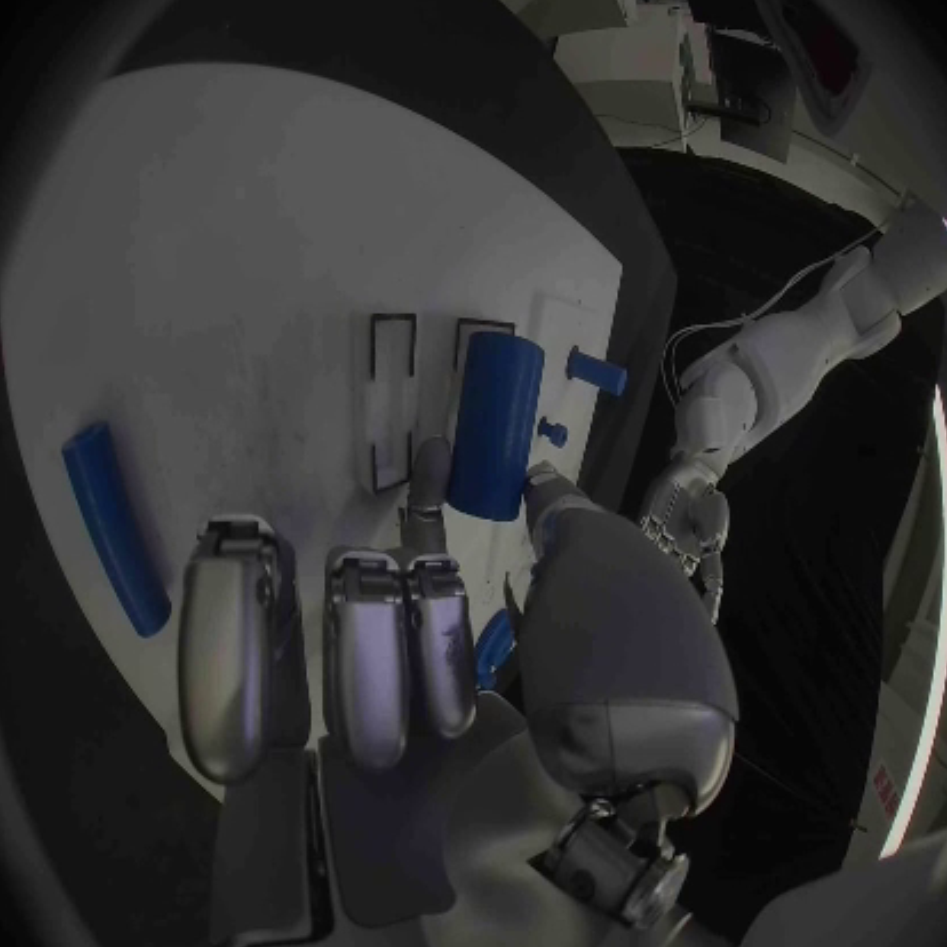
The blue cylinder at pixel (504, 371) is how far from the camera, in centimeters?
10.8
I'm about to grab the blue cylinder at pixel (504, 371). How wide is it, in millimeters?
30
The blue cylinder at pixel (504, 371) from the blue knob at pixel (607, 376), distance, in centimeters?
12.4
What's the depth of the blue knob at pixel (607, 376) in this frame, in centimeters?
19.5
